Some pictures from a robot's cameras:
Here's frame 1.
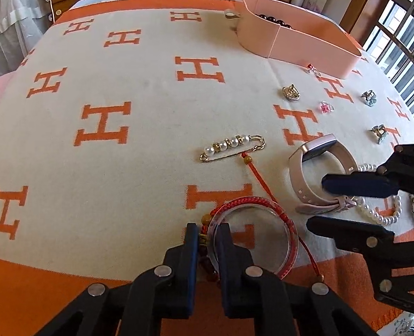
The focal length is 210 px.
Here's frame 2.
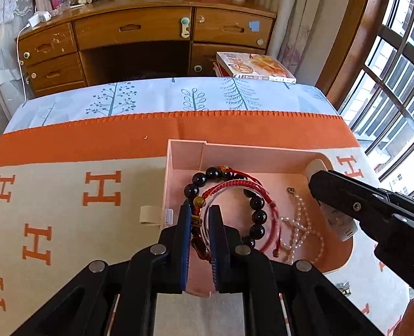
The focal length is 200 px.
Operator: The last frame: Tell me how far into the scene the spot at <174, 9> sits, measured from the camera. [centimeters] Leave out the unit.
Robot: 55.5
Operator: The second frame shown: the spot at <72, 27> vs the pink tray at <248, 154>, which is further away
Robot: spot at <72, 27>
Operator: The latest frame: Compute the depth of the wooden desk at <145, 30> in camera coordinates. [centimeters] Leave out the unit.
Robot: 61.0
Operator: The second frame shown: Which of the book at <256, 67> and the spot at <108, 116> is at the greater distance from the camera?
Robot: book at <256, 67>
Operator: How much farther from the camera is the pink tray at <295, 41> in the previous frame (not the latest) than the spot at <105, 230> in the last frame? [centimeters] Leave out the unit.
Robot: 3.4
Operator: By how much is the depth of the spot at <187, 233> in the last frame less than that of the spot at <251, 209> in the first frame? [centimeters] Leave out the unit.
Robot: 4.6
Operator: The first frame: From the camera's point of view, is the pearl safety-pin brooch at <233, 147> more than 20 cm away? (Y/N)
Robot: N
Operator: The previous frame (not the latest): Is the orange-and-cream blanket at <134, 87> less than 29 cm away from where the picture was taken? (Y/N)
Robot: Y
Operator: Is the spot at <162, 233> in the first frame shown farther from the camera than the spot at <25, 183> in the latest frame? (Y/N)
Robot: N
